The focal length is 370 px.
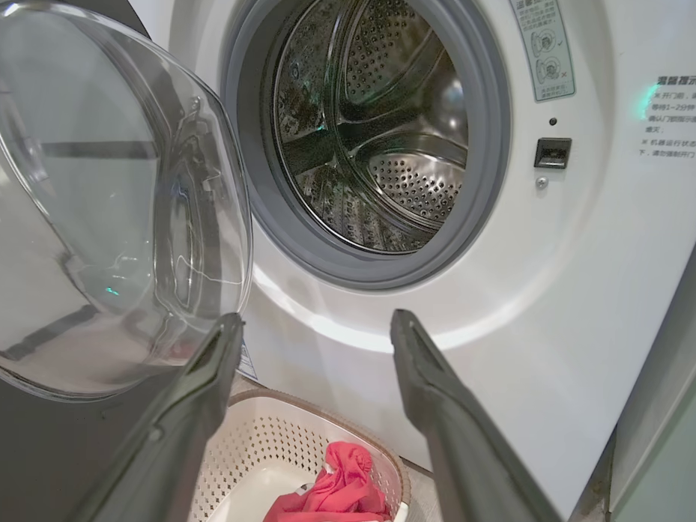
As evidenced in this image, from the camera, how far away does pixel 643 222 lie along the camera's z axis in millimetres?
264

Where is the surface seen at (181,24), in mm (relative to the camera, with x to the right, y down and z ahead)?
(-183, -262, 384)

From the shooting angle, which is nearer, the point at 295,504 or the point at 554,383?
the point at 554,383

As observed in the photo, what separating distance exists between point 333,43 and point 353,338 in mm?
506

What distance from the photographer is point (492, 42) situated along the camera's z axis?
27.7cm

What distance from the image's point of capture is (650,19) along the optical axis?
215mm

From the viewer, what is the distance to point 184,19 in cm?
38.1

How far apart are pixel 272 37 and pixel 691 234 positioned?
414mm

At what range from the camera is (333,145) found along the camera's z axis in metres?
0.734

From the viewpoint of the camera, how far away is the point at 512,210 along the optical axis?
32.7 centimetres

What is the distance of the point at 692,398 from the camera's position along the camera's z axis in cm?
30.8

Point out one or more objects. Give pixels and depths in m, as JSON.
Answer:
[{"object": "steel drum", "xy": [381, 135], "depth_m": 0.758}]

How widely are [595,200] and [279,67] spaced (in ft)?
1.239

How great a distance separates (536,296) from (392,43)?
0.546 m

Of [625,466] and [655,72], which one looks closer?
[655,72]

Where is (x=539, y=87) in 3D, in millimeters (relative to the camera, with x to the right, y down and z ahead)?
(137, -125, 275)

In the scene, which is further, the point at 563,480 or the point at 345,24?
the point at 345,24

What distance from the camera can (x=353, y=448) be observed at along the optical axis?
448 mm
